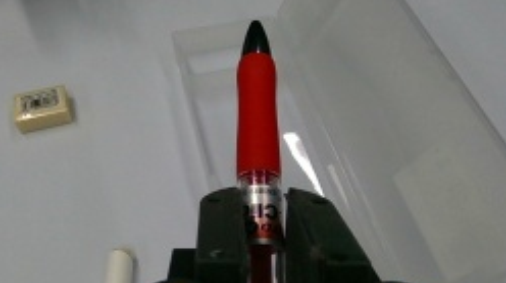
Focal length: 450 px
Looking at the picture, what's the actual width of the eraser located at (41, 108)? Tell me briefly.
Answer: In reality, the eraser located at (41, 108) is 34 millimetres wide.
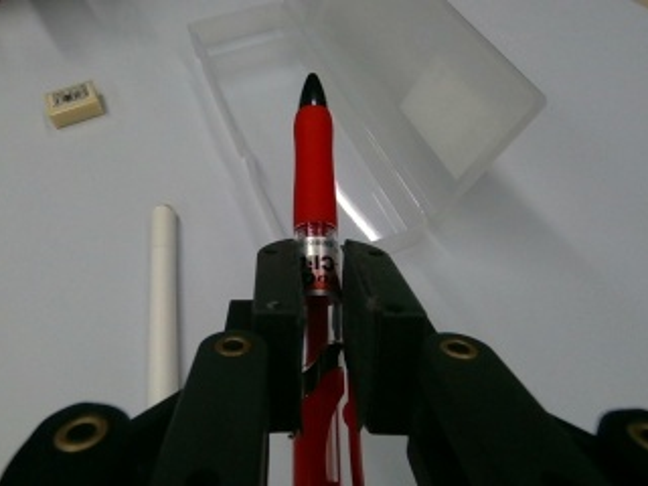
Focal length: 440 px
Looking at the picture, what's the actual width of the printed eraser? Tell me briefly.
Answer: In reality, the printed eraser is 23 millimetres wide.
